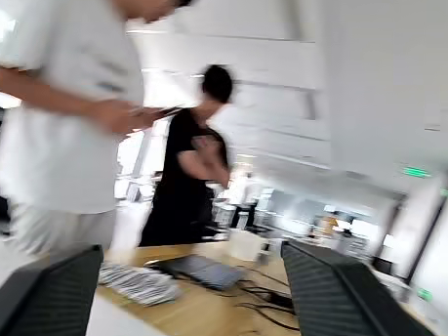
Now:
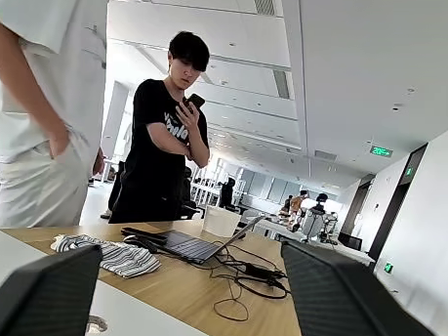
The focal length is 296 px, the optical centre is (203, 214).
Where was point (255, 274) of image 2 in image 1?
[278, 303]
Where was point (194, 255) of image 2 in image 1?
[214, 281]
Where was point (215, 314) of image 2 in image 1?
out of view
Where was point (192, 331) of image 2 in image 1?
out of view
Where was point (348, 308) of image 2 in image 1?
on the gripper
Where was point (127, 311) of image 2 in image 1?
out of view
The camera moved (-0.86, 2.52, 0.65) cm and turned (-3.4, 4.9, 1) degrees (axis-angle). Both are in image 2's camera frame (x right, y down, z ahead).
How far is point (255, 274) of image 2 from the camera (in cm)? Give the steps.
Same point in image 1: (278, 303)
Lens distortion: small
Without the rotation = (278, 303) rotated by (3.4, -4.9, -1) degrees = (252, 282)
Disparity in y = 282 - 274 = 8 px, too small to triangulate
Depth ≈ 89.4 cm
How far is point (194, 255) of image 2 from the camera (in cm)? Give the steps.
Same point in image 1: (214, 281)
Lens distortion: small
Without the rotation = (214, 281) rotated by (3.4, -4.9, -1) degrees = (190, 263)
Disparity in y = 263 - 255 = 8 px, too small to triangulate
Depth ≈ 88.0 cm
